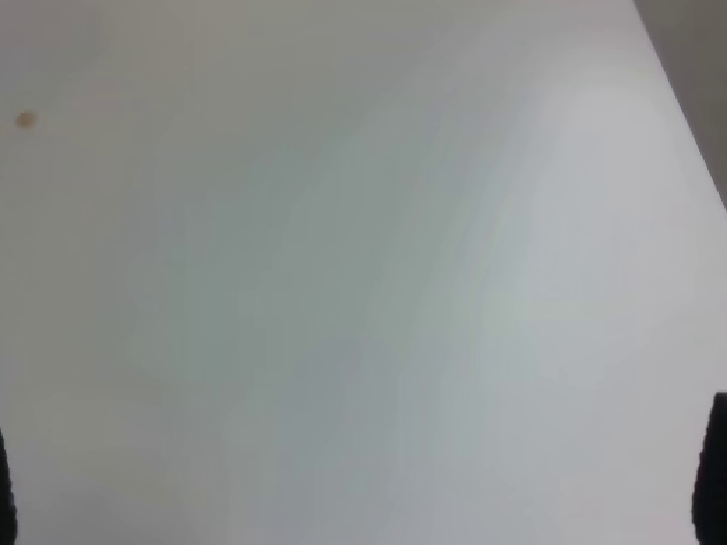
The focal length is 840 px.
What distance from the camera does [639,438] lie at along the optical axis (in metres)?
0.393

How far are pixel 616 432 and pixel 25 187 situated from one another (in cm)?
32.5

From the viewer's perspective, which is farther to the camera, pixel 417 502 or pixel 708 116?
pixel 708 116

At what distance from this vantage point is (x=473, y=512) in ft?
1.187

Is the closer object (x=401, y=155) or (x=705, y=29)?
(x=401, y=155)

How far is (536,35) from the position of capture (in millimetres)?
577

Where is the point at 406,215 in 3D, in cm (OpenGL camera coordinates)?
(2.4, 3.2, -46.5)

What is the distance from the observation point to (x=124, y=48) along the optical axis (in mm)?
526

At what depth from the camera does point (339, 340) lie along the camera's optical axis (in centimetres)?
40.9

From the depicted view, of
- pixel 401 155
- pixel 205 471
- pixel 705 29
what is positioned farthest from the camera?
pixel 705 29

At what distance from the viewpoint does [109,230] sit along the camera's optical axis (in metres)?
0.435

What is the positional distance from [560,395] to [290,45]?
288 millimetres

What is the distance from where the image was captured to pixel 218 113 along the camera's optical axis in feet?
1.638

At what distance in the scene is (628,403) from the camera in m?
0.404

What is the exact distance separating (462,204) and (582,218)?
0.220 feet

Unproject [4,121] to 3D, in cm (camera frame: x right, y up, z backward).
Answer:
(-20.4, 8.6, -47.6)

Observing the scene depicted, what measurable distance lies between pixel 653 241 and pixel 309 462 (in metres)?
0.232

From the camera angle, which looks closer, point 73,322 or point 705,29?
point 73,322

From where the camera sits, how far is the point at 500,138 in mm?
510

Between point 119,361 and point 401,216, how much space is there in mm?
170

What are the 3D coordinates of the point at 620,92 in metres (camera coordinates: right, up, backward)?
(0.163, 0.115, -0.547)

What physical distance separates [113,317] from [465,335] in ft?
0.565

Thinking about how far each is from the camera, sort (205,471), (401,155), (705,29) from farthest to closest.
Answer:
(705,29) → (401,155) → (205,471)
